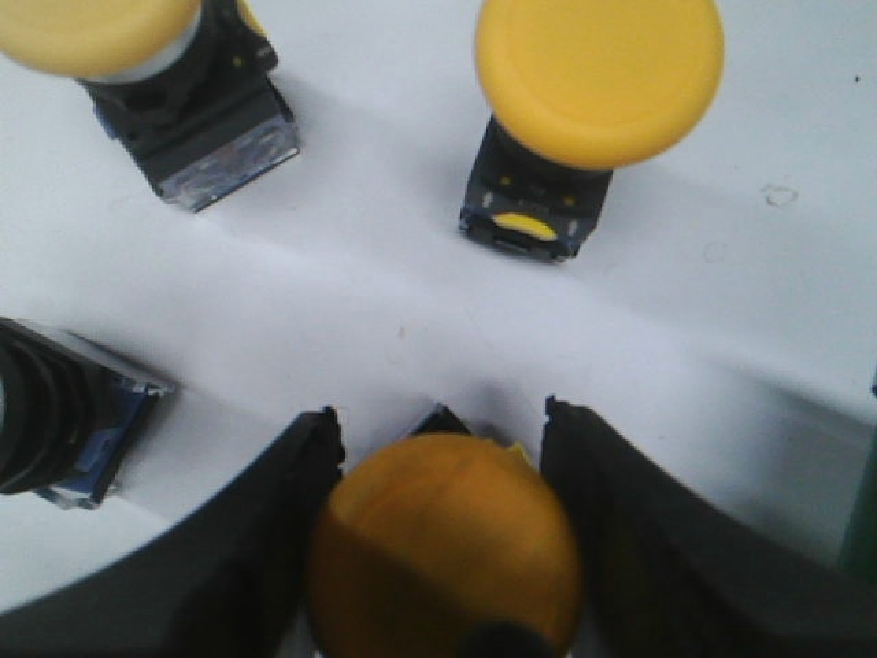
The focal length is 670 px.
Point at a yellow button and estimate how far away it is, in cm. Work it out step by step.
Location: (598, 82)
Endpoints: (481, 84), (717, 84)
Size in the image = 717 − 481 = 236 px
Real size ≈ 3.6 cm
Distance from the camera = focal length × real size ÷ size in the image = 670 × 3.6 ÷ 236 = 10.2 cm
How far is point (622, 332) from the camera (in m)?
0.17
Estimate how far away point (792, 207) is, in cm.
17.8
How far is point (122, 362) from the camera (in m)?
0.17
